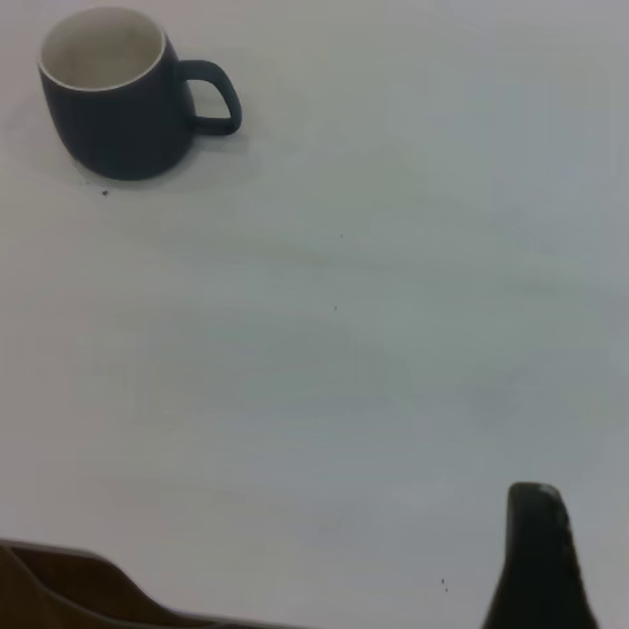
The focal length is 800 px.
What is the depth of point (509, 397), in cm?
50.6
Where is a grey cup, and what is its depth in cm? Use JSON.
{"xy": [119, 118], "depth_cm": 51.7}
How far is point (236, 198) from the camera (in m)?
0.572
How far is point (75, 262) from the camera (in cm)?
54.4
